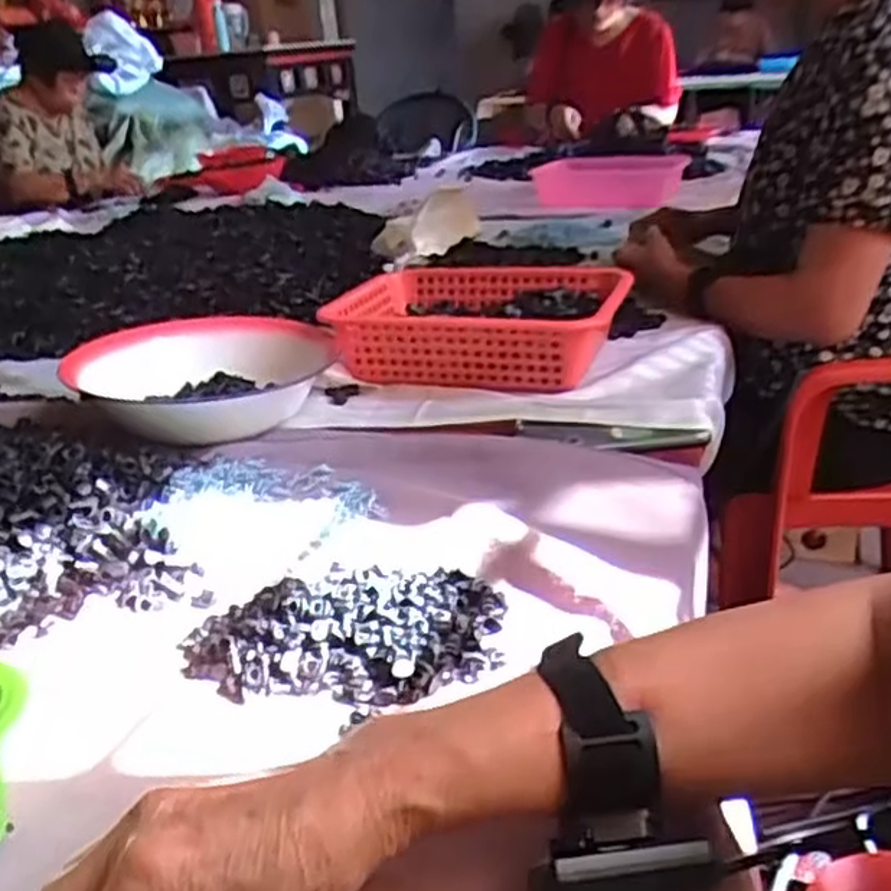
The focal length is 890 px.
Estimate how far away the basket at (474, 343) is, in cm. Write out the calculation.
Edge pixels: (316, 316), (618, 311)
True size ≈ 33.1 cm
Size in pixels = √((618 − 316)² + (316 − 311)²) = 302 px
Depth = focal length × true size / size in pixels = 890 × 33.1 / 302 = 97.5 cm
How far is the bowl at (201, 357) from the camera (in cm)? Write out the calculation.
Edge pixels: (59, 364), (332, 364)
True size ≈ 26.5 cm
Size in pixels = 332 − 59 = 273 px
Depth = focal length × true size / size in pixels = 890 × 26.5 / 273 = 86.4 cm
